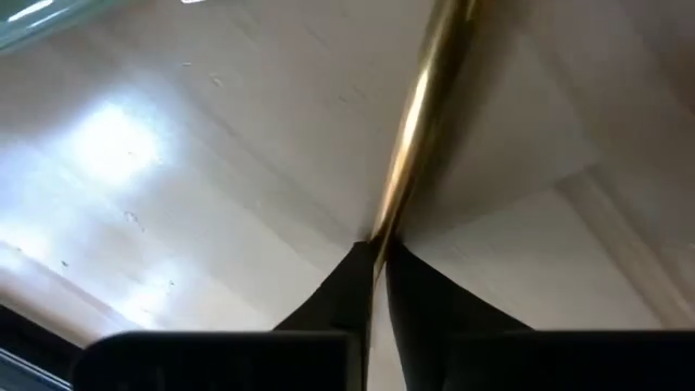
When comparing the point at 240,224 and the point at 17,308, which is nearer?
the point at 240,224

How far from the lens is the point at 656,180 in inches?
2.49

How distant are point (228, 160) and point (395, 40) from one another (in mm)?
52

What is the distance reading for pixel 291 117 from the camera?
2.99 inches

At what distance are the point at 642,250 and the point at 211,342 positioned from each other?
8.3cm

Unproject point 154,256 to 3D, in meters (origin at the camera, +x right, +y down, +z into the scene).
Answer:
(-0.074, 0.022, 0.132)

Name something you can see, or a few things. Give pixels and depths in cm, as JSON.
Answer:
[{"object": "thin brass-coloured utensil handle", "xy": [422, 109], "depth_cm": 6.6}]

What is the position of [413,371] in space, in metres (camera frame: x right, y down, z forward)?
(0.014, 0.039, 0.078)

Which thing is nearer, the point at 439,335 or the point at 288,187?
the point at 439,335

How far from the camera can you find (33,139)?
4.29 inches

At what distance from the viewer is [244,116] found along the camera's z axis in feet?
0.262

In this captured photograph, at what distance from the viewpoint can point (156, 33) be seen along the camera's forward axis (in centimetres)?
7.4

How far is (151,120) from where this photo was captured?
0.090m

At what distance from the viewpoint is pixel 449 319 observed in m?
0.062

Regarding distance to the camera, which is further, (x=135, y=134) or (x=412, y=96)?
(x=135, y=134)

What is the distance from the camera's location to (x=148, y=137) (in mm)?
94

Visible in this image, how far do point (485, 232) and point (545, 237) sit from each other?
0.041 feet

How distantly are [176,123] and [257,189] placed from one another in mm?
26
